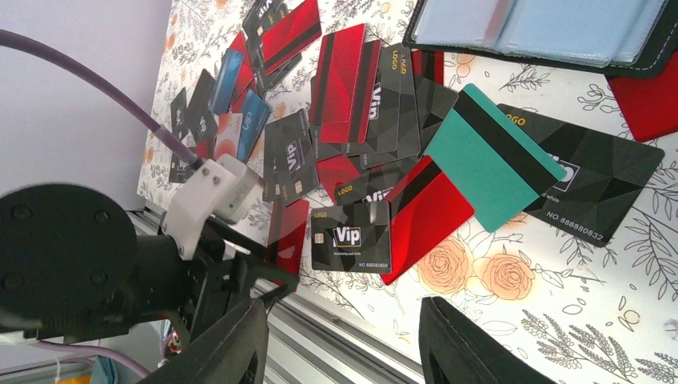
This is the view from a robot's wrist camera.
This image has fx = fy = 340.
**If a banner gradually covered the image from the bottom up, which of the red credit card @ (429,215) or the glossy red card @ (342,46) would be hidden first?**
The red credit card.

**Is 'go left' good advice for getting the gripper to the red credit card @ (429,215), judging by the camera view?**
No.

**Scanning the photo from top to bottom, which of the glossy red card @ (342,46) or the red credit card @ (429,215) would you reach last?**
The red credit card.

